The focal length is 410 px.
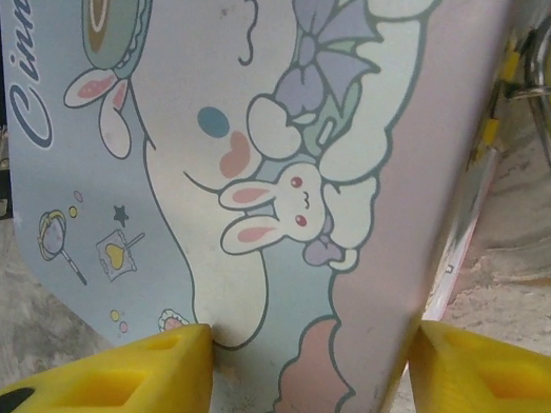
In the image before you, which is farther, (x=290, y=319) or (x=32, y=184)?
(x=32, y=184)

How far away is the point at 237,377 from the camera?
0.092 meters

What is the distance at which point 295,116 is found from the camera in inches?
2.63

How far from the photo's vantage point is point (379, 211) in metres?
0.062

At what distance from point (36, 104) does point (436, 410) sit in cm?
12.2

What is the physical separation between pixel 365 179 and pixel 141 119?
5.3 cm

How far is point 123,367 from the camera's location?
0.241ft

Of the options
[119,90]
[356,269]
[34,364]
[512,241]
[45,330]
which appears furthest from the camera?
[34,364]

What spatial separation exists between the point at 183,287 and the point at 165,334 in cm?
1.2

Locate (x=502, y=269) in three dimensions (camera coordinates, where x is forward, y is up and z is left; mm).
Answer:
(122, -19, -69)

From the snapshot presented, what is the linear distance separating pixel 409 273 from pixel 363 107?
0.026m

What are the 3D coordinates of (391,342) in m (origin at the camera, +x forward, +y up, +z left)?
(0.068, -0.023, -0.019)

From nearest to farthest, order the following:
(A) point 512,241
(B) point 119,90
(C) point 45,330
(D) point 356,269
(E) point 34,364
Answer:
(D) point 356,269, (B) point 119,90, (A) point 512,241, (C) point 45,330, (E) point 34,364

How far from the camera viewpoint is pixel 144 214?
9.7 cm

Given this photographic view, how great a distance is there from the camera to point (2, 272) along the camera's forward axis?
1.208 ft

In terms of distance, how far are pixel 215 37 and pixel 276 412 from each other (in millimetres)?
75

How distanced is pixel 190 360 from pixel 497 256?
0.095 metres

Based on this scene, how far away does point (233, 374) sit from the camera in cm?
9.2

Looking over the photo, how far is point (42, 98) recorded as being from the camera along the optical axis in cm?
11.2

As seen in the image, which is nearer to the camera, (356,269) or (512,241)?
(356,269)

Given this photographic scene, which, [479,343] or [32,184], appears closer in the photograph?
[479,343]

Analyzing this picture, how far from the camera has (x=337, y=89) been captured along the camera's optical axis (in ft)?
0.200

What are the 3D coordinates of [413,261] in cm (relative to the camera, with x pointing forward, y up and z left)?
(6.1, -0.8, -2.1)
